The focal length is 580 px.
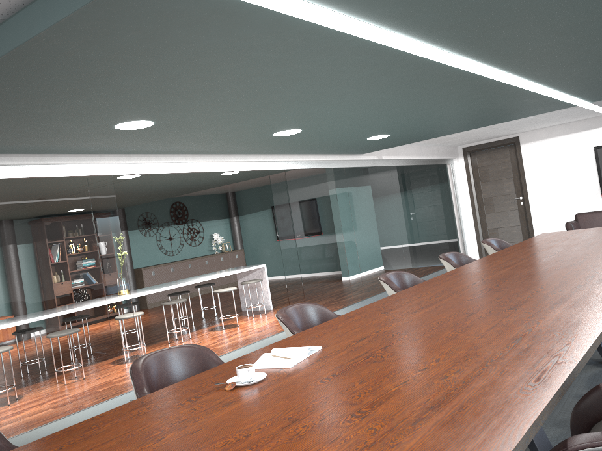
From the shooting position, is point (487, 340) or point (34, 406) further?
point (34, 406)

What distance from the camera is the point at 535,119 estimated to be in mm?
8305

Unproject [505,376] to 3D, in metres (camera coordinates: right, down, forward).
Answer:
(0.60, 0.45, 1.69)

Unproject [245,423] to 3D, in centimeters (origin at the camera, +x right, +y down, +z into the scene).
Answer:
(-16, 56, 165)

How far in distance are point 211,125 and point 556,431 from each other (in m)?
2.89

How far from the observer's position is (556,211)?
9706 millimetres

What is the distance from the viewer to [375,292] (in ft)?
26.0

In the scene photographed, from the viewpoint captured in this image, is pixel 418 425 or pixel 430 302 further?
pixel 430 302

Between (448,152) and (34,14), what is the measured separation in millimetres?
8998

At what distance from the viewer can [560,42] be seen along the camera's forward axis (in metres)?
3.25

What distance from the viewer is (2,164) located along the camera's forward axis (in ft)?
13.5

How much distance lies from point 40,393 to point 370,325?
271cm

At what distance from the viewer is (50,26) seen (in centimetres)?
196

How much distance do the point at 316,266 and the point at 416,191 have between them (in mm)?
3084

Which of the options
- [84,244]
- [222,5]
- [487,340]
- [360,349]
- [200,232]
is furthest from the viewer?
[200,232]

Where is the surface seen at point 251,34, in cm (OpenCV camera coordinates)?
(-20, -78, 234)

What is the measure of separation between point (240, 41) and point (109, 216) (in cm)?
282

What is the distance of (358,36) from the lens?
2.52 meters

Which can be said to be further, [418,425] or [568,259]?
[568,259]

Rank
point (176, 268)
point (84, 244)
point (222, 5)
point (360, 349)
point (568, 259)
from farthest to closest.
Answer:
point (176, 268) > point (84, 244) > point (568, 259) > point (360, 349) > point (222, 5)

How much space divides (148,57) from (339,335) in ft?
4.86

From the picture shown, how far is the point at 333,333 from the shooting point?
8.94ft

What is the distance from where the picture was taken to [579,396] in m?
3.34
